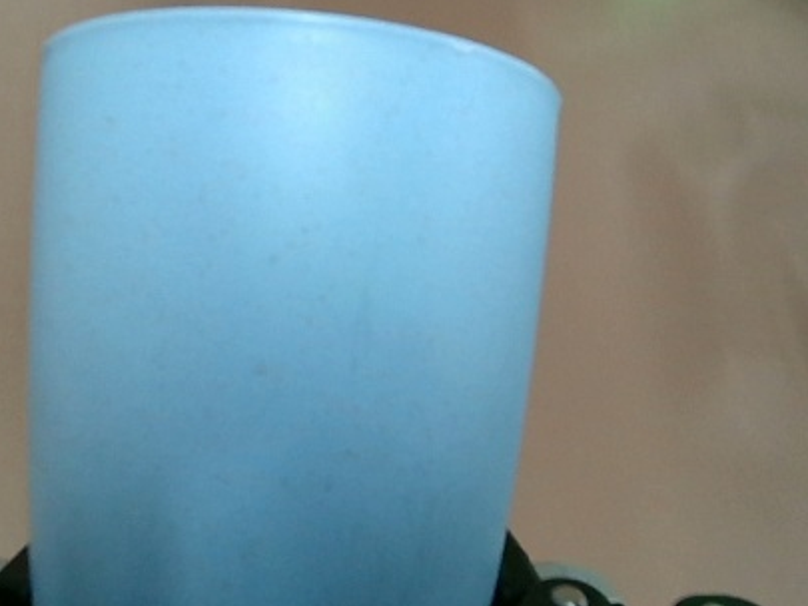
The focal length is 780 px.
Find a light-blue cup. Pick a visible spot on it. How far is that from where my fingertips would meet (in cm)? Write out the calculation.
Where the fingertips would meet: at (286, 506), depth ~ 16.4 cm
Light-blue cup: at (296, 204), depth ~ 8.5 cm
Forward = object depth - fingertip depth = 8.5 - 16.4 = -7.9 cm
Right of the fingertips ~ 0.6 cm
Down from the fingertips ~ -6.3 cm
Straight-line distance = sqrt(forward**2 + right**2 + down**2) = sqrt((-7.9)**2 + 0.6**2 + (-6.3)**2) = 10.1 cm
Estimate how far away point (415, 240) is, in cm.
8.9
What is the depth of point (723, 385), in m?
0.558
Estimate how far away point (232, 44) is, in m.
0.083
